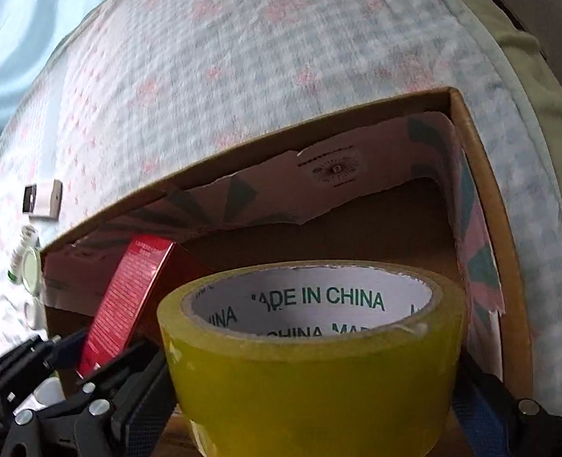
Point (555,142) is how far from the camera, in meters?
0.149m

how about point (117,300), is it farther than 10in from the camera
no

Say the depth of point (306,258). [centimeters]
20.8cm

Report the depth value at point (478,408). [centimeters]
6.5cm

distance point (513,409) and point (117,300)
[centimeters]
19.4cm

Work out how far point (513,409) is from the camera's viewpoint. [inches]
2.2in

